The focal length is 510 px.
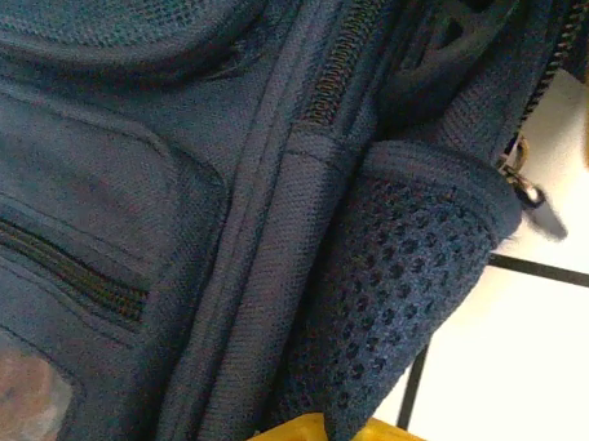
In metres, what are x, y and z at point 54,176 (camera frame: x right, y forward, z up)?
(-0.066, 0.146, 0.012)

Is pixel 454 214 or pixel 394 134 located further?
pixel 394 134

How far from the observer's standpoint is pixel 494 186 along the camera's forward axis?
83mm

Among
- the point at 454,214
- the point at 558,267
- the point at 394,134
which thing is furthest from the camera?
the point at 558,267

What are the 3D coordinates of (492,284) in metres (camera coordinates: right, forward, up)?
(0.060, 0.149, -0.019)

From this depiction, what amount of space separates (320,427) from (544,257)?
9.7cm

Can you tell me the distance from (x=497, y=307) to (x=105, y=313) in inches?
4.33

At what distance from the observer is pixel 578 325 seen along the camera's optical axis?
138 millimetres

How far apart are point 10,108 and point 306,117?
0.317 ft

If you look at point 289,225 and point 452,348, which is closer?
point 289,225

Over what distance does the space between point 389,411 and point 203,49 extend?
11.6 centimetres

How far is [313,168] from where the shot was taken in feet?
0.341

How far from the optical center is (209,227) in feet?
0.382

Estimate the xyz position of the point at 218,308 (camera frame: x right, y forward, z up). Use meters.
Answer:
(-0.016, 0.108, -0.019)

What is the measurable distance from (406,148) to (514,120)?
0.068 feet

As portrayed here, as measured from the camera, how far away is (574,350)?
0.137 metres

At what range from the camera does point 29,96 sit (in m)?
0.151

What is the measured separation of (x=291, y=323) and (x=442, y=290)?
3.3 centimetres

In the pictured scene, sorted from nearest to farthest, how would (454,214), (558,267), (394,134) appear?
(454,214), (394,134), (558,267)

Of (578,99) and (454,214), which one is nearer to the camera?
(454,214)

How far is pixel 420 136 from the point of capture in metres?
0.099

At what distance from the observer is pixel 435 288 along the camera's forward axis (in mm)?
79

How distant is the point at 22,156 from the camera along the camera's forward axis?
5.96 inches
